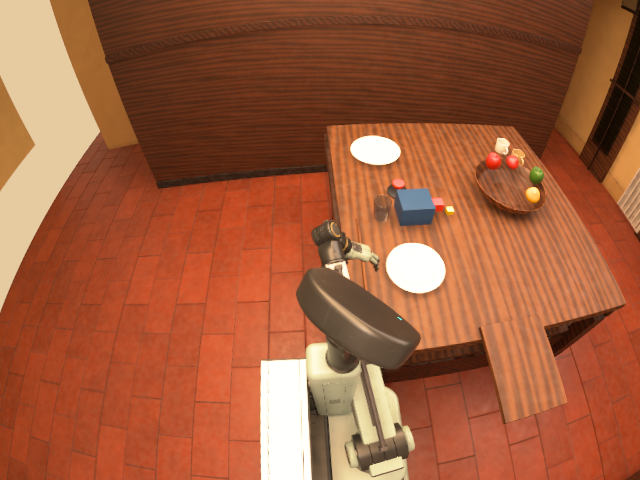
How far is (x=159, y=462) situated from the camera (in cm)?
154.3

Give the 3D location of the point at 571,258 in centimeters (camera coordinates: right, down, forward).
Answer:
(129.1, 9.5, 136.1)

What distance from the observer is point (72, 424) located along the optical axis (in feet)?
5.345

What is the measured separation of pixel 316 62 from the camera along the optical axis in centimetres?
230.3

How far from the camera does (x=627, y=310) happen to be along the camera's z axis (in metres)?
1.960

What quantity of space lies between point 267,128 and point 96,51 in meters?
2.376

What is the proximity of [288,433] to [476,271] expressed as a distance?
109.1 cm

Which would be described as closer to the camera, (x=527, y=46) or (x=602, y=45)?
(x=527, y=46)

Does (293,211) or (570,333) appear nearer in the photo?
(570,333)

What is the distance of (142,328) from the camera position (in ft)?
7.036

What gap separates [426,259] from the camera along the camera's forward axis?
1406 millimetres

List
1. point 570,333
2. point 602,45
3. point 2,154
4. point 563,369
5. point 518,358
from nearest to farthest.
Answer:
point 518,358 < point 570,333 < point 563,369 < point 602,45 < point 2,154

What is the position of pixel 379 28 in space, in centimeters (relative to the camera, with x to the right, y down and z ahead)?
(44.3, -157.3, 209.5)

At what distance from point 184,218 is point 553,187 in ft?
9.592

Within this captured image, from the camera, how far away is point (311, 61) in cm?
229.4

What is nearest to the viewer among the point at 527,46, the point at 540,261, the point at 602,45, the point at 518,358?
the point at 518,358

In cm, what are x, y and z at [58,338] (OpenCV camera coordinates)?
(-216.0, 81.3, 205.8)

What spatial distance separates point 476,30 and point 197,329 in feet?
10.114

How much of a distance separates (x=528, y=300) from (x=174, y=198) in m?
3.018

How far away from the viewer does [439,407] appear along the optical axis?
173.9cm

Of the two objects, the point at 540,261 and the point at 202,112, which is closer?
the point at 540,261

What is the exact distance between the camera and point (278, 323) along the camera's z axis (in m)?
2.165

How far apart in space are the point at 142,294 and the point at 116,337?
408mm
